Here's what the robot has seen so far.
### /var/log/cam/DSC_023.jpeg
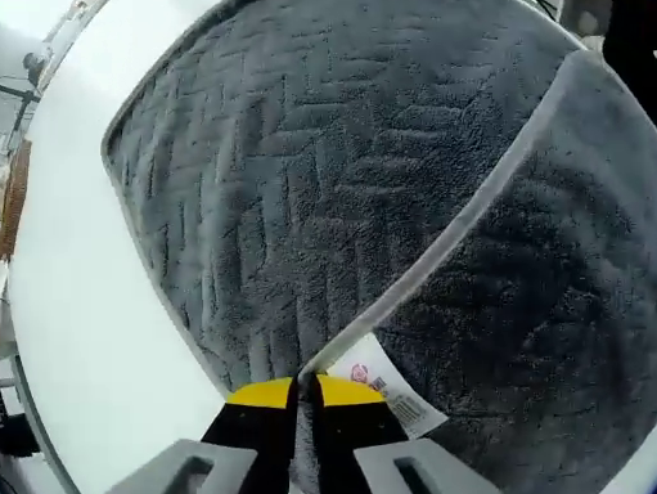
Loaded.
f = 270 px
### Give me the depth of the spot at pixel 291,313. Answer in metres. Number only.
0.124

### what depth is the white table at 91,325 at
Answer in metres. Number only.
0.185

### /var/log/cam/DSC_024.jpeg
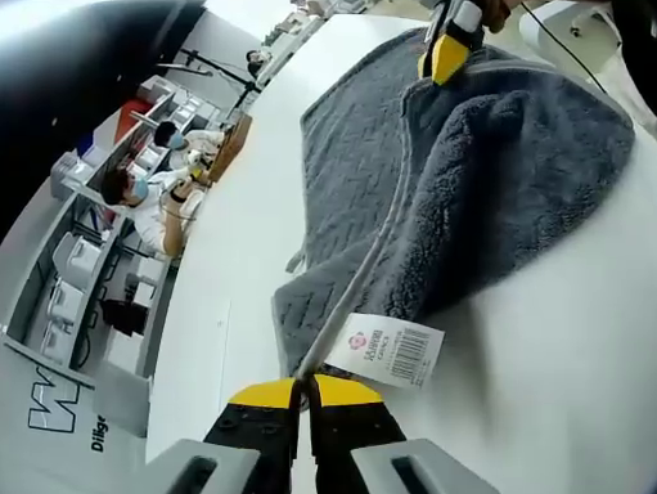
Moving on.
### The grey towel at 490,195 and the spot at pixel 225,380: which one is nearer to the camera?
grey towel at 490,195

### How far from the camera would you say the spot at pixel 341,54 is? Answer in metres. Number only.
0.617

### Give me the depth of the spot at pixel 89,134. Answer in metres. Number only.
2.445

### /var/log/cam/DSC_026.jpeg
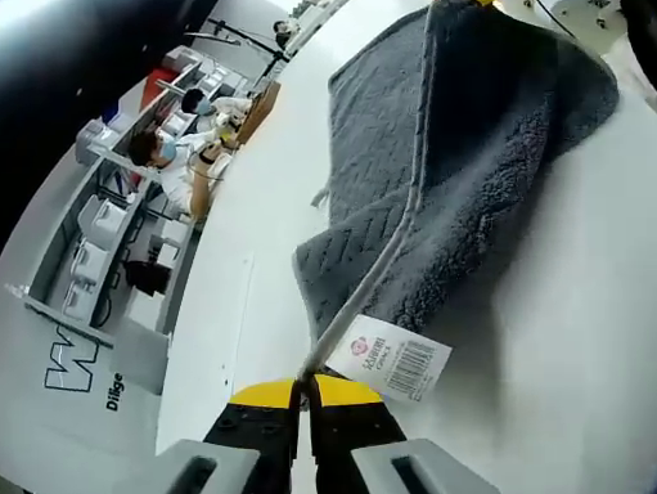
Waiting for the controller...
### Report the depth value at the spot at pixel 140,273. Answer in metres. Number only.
1.994

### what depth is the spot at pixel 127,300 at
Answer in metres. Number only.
1.890

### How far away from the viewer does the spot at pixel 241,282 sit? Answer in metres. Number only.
0.498

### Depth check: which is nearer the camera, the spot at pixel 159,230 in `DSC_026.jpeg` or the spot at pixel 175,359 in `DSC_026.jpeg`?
spot at pixel 175,359 in `DSC_026.jpeg`

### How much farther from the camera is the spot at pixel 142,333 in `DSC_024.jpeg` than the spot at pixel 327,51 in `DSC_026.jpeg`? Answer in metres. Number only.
0.989

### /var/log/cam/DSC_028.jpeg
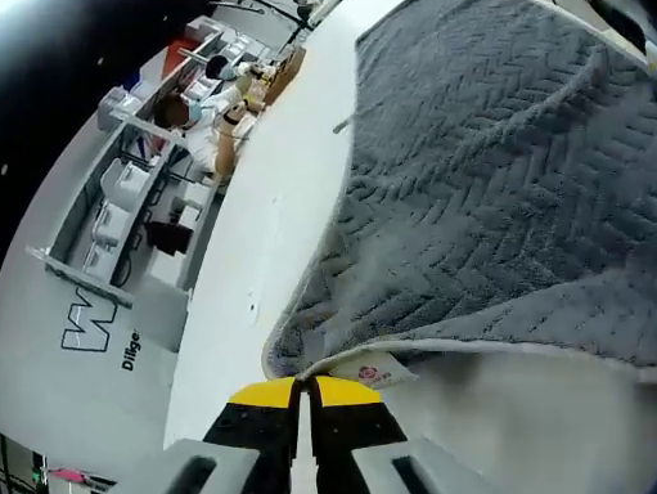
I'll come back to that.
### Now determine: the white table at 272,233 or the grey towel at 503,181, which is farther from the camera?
white table

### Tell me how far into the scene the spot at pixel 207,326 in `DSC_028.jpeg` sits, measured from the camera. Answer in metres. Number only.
0.633

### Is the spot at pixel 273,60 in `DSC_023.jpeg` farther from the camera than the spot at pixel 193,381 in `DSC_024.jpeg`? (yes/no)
No.

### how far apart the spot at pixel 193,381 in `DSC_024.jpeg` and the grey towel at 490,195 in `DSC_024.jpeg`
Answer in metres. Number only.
0.578

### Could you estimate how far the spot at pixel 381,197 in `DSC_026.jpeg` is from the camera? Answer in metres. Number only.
0.264

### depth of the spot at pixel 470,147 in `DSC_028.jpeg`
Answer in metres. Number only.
0.194

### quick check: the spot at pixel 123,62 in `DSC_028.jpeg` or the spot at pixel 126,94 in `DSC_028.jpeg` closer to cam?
spot at pixel 126,94 in `DSC_028.jpeg`

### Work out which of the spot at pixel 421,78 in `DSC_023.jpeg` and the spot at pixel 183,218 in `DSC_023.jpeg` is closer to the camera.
spot at pixel 421,78 in `DSC_023.jpeg`

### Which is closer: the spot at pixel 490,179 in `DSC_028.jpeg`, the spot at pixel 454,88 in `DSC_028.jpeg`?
spot at pixel 490,179 in `DSC_028.jpeg`

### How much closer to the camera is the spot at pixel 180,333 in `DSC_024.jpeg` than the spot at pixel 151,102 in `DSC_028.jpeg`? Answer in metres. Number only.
1.539

